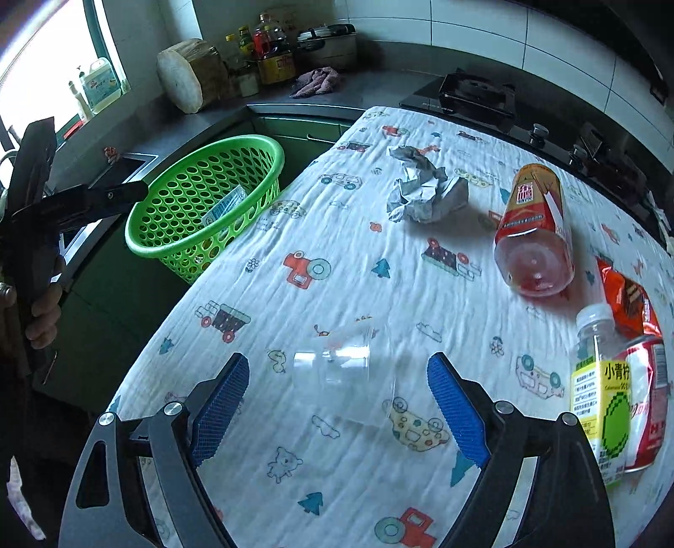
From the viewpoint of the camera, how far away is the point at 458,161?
11.61 inches

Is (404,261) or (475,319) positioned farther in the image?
(404,261)

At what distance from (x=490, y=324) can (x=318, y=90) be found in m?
0.68

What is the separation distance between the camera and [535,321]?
0.563 feet

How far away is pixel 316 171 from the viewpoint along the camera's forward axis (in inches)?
12.09

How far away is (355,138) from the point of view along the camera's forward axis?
343 mm

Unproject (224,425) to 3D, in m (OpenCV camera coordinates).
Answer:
(-0.042, 0.053, 0.082)

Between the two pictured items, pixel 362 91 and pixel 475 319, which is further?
pixel 362 91

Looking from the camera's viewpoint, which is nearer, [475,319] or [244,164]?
[475,319]

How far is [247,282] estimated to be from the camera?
22.7 centimetres

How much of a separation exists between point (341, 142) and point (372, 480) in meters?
0.40

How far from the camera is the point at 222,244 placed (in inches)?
10.76

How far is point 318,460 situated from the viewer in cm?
14.4

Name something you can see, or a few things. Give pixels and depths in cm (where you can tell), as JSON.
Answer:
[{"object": "clear plastic cup", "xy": [341, 367]}, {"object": "green basket", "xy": [202, 198], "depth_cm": 44.6}]

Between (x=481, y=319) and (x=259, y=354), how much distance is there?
176 millimetres

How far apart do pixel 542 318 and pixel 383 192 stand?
0.21 m

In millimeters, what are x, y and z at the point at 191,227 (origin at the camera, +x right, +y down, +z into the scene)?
(-291, -120, 456)

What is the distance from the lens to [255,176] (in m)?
0.43
